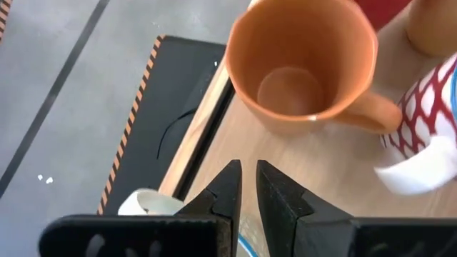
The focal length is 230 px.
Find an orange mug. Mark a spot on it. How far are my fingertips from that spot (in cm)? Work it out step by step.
Where the fingertips would meet: pixel (251, 170), depth ≈ 11.0 cm
Orange mug: pixel (302, 49), depth ≈ 18.8 cm
Ahead = object depth - fingertip depth = 18.8 - 11.0 = 7.8 cm
Right of the fingertips ≈ 4.9 cm
Down from the fingertips ≈ -8.5 cm
Total distance = √(ahead² + right² + down²) = √(7.8² + 4.9² + (-8.5)²) = 12.5 cm
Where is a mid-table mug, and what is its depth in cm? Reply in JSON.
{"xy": [416, 167], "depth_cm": 11.6}
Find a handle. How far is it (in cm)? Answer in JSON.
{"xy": [373, 113], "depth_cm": 13.5}
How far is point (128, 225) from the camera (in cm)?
3.4
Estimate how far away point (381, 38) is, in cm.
22.1
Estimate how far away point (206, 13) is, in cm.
127.3
